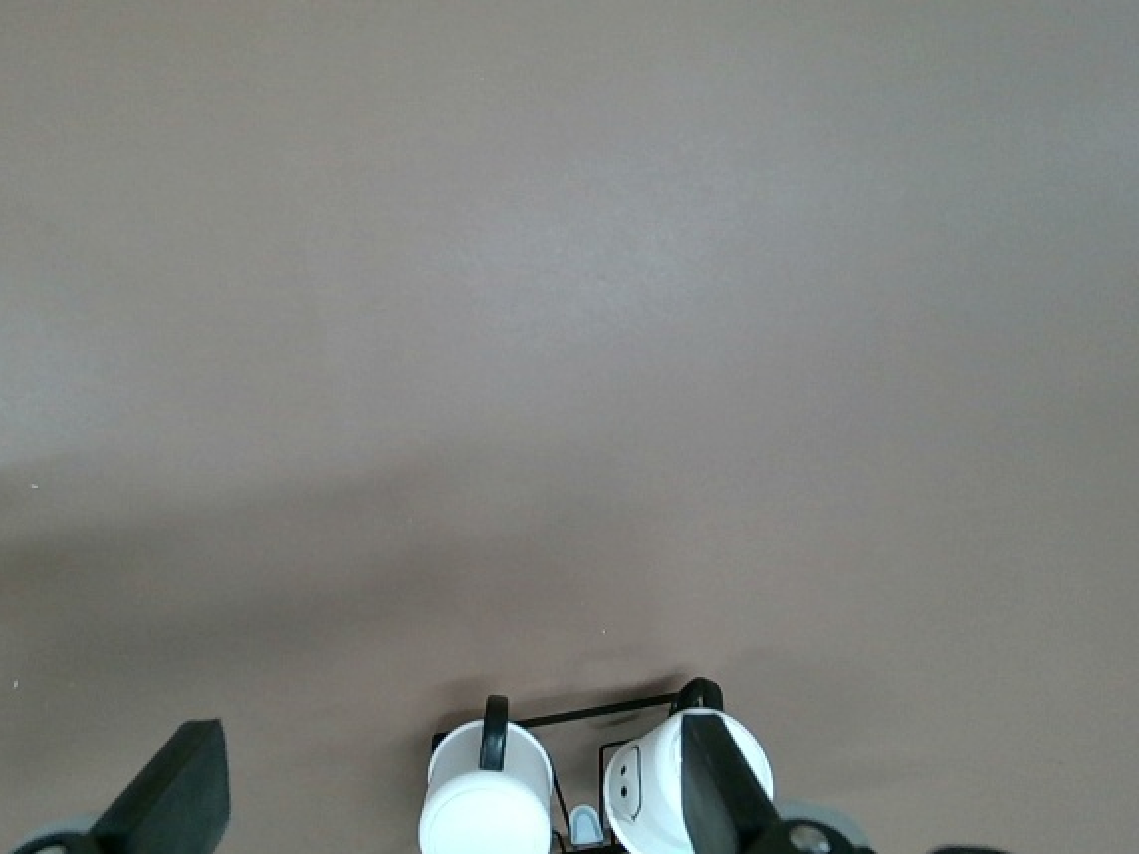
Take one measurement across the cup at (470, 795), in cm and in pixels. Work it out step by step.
Real size: about 8.2 cm
Edges: (426, 794), (547, 799)
Size in pixels = sqrt((547 - 426)^2 + (799 - 794)^2) = 121 px
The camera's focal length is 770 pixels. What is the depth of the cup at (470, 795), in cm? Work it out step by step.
Depth = focal length * real size / size in pixels = 770 * 8.2 / 121 = 52.2 cm
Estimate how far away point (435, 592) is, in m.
0.627
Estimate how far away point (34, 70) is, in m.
0.575
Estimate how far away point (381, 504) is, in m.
0.619
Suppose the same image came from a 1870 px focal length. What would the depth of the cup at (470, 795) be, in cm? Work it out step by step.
Depth = focal length * real size / size in pixels = 1870 * 8.2 / 121 = 126.7 cm
